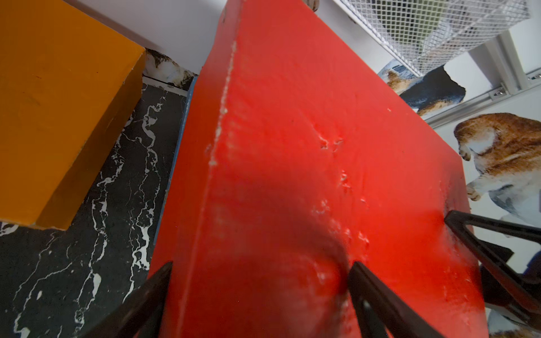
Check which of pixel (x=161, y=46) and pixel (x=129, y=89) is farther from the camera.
pixel (x=161, y=46)
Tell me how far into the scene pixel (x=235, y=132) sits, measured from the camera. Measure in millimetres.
76
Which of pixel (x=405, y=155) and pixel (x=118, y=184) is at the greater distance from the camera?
pixel (x=118, y=184)
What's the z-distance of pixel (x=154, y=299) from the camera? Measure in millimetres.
74
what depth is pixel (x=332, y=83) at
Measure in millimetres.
116
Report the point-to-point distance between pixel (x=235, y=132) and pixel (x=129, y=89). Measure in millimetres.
308
